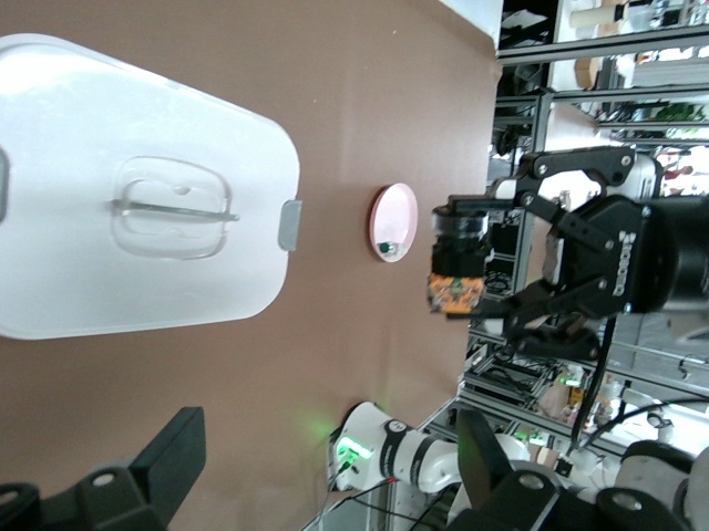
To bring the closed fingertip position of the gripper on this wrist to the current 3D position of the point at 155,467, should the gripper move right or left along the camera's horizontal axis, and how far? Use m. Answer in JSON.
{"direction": "left", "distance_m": 0.044}

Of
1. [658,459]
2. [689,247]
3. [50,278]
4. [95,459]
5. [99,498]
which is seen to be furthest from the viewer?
[95,459]

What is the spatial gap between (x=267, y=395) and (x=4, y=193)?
1.846 feet

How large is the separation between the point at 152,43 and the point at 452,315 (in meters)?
0.491

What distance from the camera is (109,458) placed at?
567 millimetres

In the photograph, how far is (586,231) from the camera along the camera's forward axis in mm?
268

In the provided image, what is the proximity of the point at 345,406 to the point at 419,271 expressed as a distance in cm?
40.7

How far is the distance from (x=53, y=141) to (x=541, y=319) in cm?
39.1

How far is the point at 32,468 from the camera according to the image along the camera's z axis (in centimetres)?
49.8

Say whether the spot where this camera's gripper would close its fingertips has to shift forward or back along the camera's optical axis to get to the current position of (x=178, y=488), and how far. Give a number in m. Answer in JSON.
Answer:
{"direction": "back", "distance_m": 0.035}

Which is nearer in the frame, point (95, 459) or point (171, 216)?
point (171, 216)

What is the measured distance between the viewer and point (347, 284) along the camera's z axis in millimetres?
919

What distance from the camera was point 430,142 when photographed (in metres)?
1.090

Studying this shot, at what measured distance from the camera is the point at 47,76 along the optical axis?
32.0 cm

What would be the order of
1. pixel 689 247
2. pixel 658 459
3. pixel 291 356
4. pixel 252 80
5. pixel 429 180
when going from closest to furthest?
pixel 689 247 < pixel 658 459 < pixel 252 80 < pixel 291 356 < pixel 429 180

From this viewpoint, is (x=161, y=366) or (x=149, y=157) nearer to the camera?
(x=149, y=157)

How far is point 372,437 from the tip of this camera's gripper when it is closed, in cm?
86.0

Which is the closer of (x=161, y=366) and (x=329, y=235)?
(x=161, y=366)

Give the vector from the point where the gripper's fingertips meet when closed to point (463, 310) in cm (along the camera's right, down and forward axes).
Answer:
(8.3, -3.5, 13.2)

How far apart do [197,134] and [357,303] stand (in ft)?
1.962

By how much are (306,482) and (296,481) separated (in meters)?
0.038

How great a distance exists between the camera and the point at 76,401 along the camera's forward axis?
52.3 centimetres

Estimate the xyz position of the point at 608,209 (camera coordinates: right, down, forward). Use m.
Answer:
(0.155, -0.038, 0.263)

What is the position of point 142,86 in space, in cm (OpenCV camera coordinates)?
(-19.0, -16.2, 37.5)

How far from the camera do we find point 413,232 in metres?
1.079

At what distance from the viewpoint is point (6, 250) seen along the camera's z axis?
318 millimetres

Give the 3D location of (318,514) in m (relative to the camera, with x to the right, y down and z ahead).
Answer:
(-0.092, 0.569, 0.991)
